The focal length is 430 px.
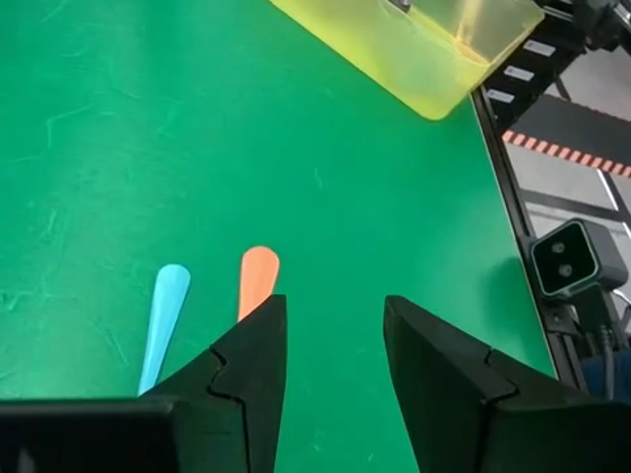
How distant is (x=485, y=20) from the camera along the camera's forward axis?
1.535 ft

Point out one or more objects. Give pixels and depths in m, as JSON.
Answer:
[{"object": "orange-handled spoon", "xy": [257, 279], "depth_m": 0.245}, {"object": "light blue-handled spoon", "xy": [164, 315], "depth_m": 0.216}]

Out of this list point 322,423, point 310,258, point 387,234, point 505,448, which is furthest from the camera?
point 387,234

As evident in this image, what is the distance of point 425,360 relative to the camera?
81mm

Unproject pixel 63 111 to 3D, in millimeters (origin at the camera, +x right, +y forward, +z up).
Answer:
(-161, 265, 81)

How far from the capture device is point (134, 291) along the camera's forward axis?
21.9 centimetres

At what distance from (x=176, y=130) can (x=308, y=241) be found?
0.387 ft

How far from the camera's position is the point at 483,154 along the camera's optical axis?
1.267 ft

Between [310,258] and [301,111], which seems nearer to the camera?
[310,258]

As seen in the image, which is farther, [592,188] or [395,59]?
[592,188]

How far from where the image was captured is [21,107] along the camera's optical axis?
0.256 m

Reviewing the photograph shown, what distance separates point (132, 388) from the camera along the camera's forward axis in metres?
0.194

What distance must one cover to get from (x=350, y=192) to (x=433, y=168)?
88 mm

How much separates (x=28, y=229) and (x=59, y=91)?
0.108 metres

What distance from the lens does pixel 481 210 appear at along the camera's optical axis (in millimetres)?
344

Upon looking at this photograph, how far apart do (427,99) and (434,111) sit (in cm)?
1.3

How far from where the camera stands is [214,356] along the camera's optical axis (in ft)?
0.232

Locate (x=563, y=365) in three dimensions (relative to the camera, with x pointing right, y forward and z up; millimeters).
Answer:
(165, 287, -86)
